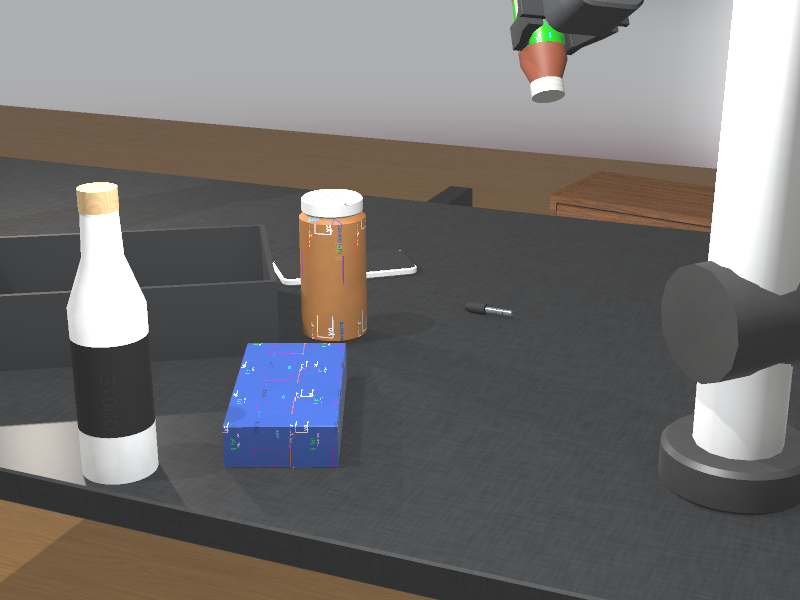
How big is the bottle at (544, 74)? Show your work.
Real size: about 6.6 cm
Endpoints: (539, 28), (548, 102)
Apparent size = sqrt((548 - 539)^2 + (102 - 28)^2) = 75 px
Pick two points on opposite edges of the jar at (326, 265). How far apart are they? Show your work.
Real size: about 6.4 cm
Endpoints: (300, 266), (365, 265)
Apparent size = sqrt((365 - 300)^2 + (266 - 265)^2) = 65 px
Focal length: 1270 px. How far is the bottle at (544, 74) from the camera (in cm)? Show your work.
Distance = focal length * real size / apparent size = 1270 * 6.6 / 75 = 111.8 cm
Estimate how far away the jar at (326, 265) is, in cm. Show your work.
Distance = focal length * real size / apparent size = 1270 * 6.4 / 65 = 125.0 cm
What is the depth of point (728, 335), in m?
0.90
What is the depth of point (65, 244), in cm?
137.8
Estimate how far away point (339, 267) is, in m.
1.24
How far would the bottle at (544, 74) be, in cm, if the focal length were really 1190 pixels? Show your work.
Distance = focal length * real size / apparent size = 1190 * 6.6 / 75 = 104.7 cm
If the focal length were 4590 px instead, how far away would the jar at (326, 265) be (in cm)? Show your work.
Distance = focal length * real size / apparent size = 4590 * 6.4 / 65 = 451.9 cm
